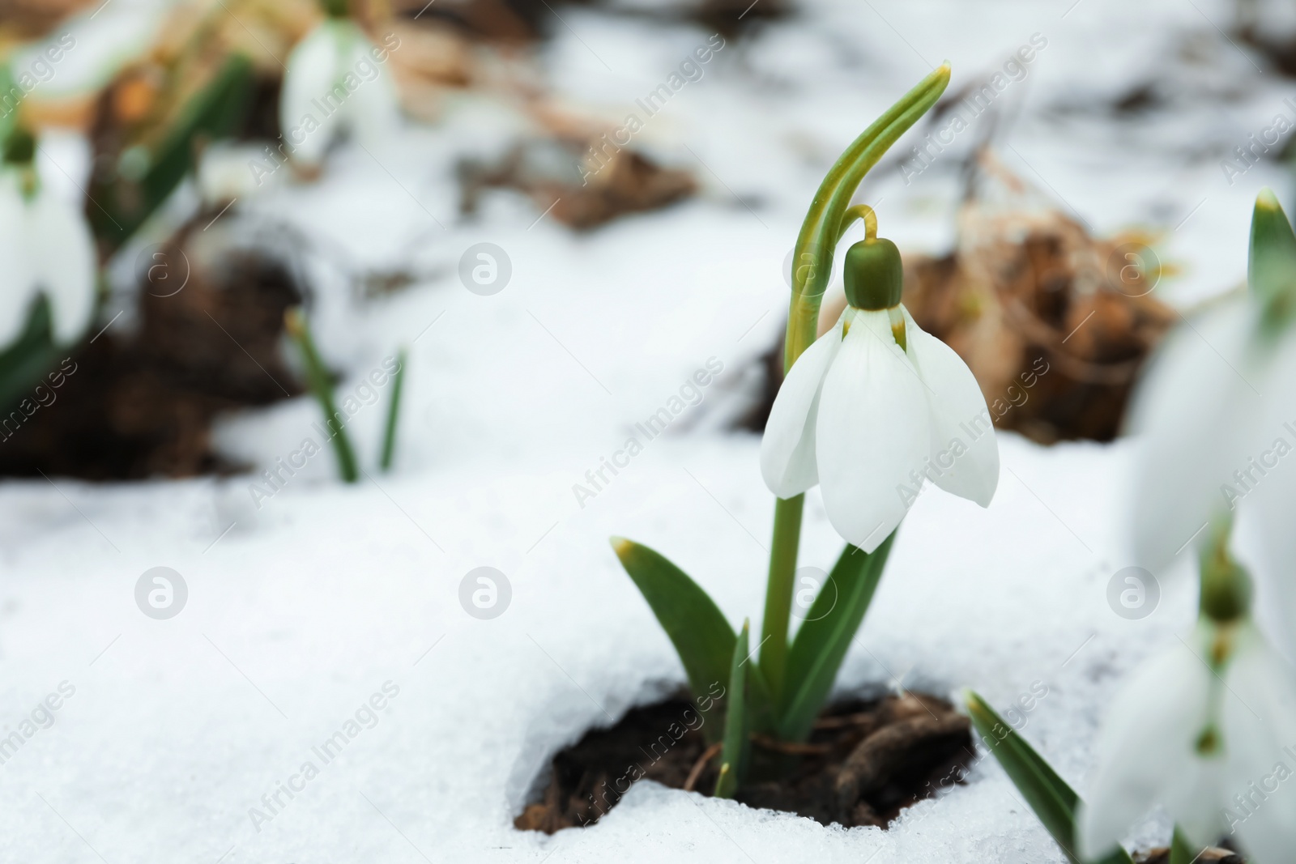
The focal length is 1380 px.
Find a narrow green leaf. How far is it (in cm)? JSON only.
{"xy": [829, 635], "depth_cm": 15.4}
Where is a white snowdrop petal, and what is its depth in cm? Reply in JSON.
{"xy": [1187, 433], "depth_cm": 9.2}
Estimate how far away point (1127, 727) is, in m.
0.105
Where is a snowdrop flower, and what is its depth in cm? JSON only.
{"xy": [878, 410], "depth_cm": 12.0}
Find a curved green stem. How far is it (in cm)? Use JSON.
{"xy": [807, 329], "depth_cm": 13.8}
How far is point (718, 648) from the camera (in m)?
0.159
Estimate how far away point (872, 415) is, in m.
0.120
